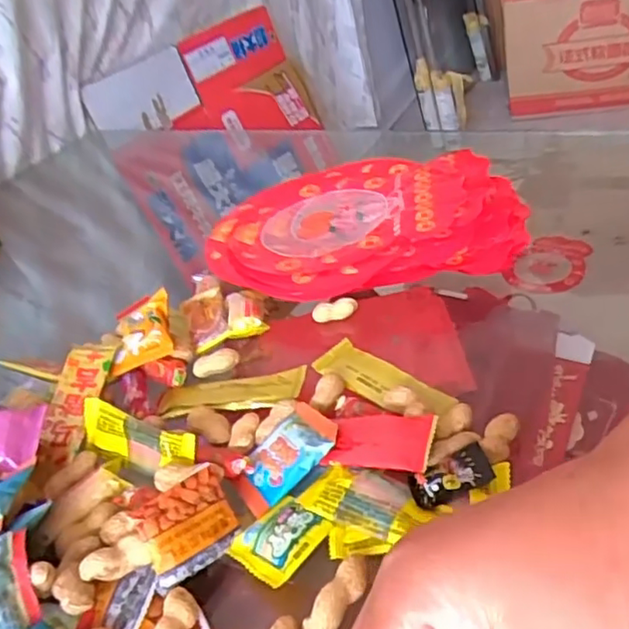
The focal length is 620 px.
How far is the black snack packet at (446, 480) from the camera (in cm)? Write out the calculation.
Endpoints: (412, 498), (488, 459)
True span: about 4.5 cm
Span in pixels = sqrt((488 - 412)^2 + (498 - 459)^2) = 85 px
Distance = focal length * true span / span in pixels = 620 * 4.5 / 85 = 32.8 cm
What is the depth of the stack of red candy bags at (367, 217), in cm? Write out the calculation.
Endpoints: (204, 257), (528, 206)
True span: about 28.6 cm
Span in pixels = sqrt((528 - 204)^2 + (257 - 206)^2) = 328 px
Distance = focal length * true span / span in pixels = 620 * 28.6 / 328 = 54.1 cm
